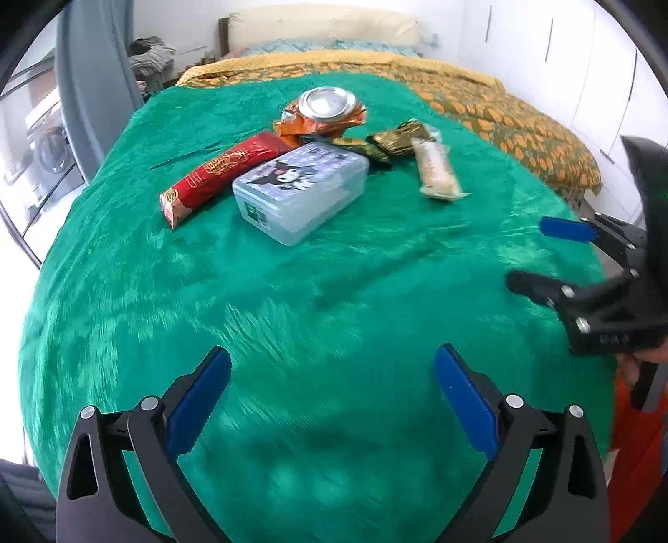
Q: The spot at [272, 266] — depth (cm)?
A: 15.2 centimeters
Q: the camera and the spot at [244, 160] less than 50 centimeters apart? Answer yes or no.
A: Yes
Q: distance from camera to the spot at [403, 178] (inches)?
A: 8.8 inches
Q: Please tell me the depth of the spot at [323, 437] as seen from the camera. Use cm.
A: 9.6 centimeters
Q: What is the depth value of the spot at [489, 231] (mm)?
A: 182 millimeters
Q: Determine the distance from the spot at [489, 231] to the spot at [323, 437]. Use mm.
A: 191 millimeters
